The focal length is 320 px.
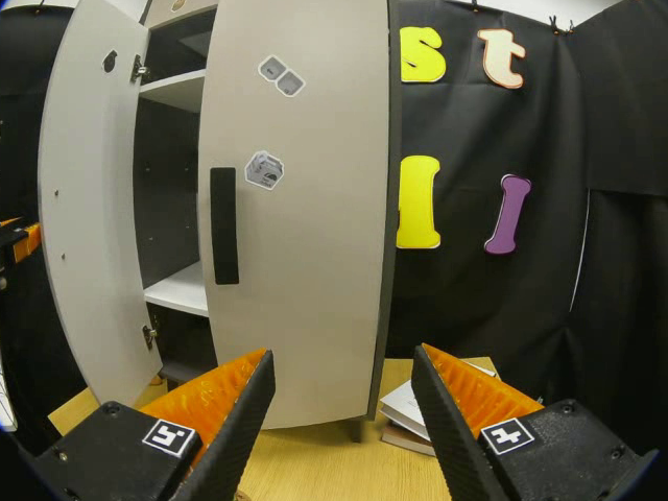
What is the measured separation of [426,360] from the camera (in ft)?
0.43

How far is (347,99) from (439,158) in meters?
0.61

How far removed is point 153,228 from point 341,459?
66.7cm

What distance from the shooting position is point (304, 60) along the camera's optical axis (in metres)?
0.31

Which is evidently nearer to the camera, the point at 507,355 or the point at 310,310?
the point at 310,310

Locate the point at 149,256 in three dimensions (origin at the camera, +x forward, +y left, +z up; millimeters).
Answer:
(576, 385, -15)

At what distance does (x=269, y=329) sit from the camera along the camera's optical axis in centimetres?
39.4

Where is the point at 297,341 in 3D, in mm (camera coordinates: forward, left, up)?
(408, 48, -139)

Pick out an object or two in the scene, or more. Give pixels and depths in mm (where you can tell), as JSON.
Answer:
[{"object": "tall pale cabinet", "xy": [293, 189], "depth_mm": 356}, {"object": "light wooden bench", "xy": [335, 497]}]

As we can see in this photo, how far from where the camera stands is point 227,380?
11.7cm

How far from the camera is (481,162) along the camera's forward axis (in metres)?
0.85

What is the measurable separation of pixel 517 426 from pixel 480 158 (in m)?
0.95

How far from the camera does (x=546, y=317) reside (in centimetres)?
93.6

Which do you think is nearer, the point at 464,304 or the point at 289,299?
the point at 289,299

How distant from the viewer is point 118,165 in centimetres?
44.4

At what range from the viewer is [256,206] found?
13.76 inches

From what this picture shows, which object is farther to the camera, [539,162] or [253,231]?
[539,162]

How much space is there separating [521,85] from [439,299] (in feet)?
2.88
